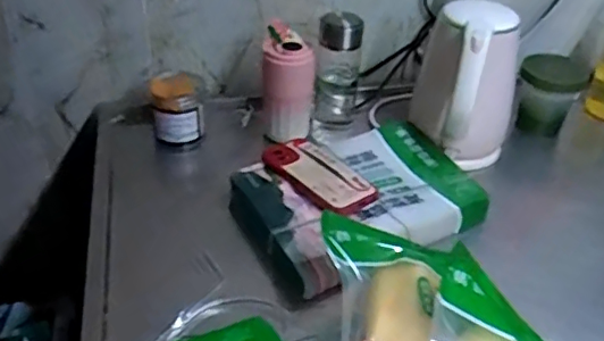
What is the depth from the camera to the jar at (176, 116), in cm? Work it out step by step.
Edge pixels: (177, 71), (177, 150)
Actual size parallel to the image plane ≈ 12.0 cm
Size in the image = 150 − 71 = 79 px
Focal length ≈ 630 px
Depth = focal length × actual size ÷ size in the image = 630 × 12.0 ÷ 79 = 95.7 cm
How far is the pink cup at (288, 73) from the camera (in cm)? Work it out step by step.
Edge pixels: (282, 21), (282, 142)
Actual size parallel to the image plane ≈ 18.4 cm
Size in the image = 142 − 21 = 121 px
Depth = focal length × actual size ÷ size in the image = 630 × 18.4 ÷ 121 = 95.8 cm
